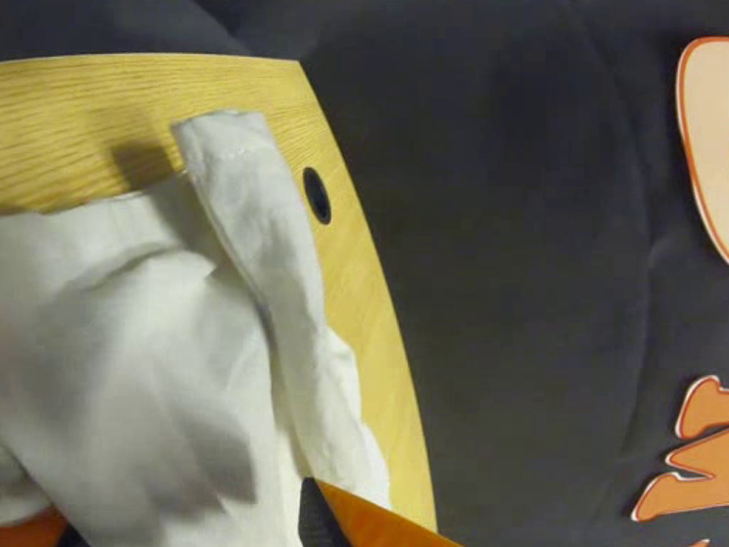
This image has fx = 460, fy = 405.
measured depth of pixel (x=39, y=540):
6.7 cm.
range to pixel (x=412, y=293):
59.6 cm.
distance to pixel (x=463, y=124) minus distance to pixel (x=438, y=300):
-12.9 cm.
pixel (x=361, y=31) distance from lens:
42.7 cm.
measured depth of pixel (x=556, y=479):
65.1 cm.
